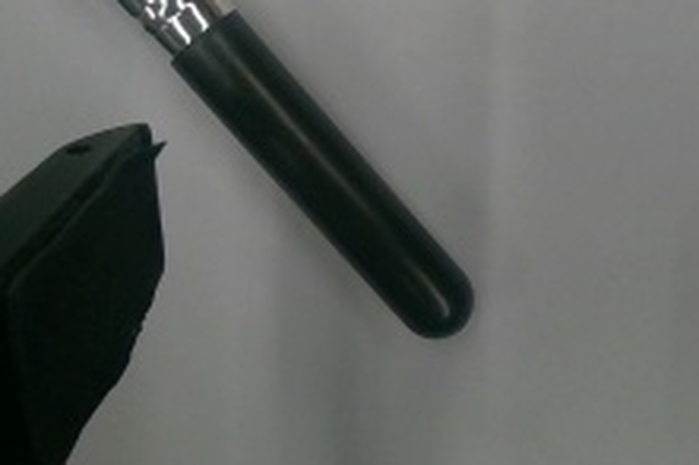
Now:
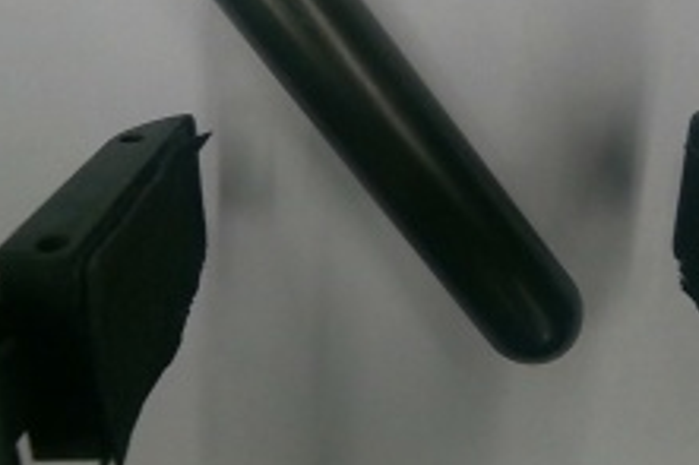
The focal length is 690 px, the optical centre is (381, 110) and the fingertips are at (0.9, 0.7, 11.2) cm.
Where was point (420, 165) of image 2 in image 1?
[344, 194]
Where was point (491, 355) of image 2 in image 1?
[412, 341]
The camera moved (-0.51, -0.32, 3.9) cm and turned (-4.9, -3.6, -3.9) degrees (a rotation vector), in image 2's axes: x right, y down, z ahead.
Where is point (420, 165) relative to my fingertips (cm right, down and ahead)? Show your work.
Same point in image 1: (344, 194)
Lens distortion: small
Without the rotation = (344, 194) rotated by (4.9, 3.6, 3.9) degrees = (384, 133)
Shift in x = 384 - 420 = -36 px
Pixels from centre = 384 - 381 = 3 px
Depth = (focal length × move right - pixels from centre × move ahead) / shift = (690 × (-0.51) - 3 × 3.9) / (-36) = (-351.9 - 11.7) / (-36) = -363.6 / (-36) = 10.1 cm
Right of the camera = (x - centre x) × depth / focal length = (420 - 381) × 10.1 / 690 = 0.6 cm
Down from the camera = (y - centre y) × depth / focal length = (165 - 110) × 10.1 / 690 = 0.8 cm
From the fingertips = (right, down, depth) - fingertips = (0.6, 0.8, 10.1) - (0.9, 0.7, 11.2) = (-0.3, 0.1, -1.1) cm
Is that point where the fingertips would close? yes
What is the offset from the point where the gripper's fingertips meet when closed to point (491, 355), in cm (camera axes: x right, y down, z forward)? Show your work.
Same point in image 1: (412, 341)
Lens distortion: small
Without the rotation = (412, 341) rotated by (4.9, 3.6, 3.9) degrees = (441, 281)
Shift in y = 281 - 355 = -74 px
Pixels from centre = 281 - 110 = 171 px
Depth = (focal length × move down - pixels from centre × move ahead) / shift = (690 × (-0.32) - 171 × 3.9) / (-74) = (-220.8 - 666.9) / (-74) = -887.7 / (-74) = 12.0 cm
Right of the camera = (x - centre x) × depth / focal length = (491 - 381) × 12.0 / 690 = 1.9 cm
Down from the camera = (y - centre y) × depth / focal length = (355 - 110) × 12.0 / 690 = 4.3 cm
From the fingertips = (right, down, depth) - fingertips = (1.9, 4.3, 12.0) - (0.9, 0.7, 11.2) = (1.0, 3.6, 0.8) cm
Is that point where the fingertips would close? no
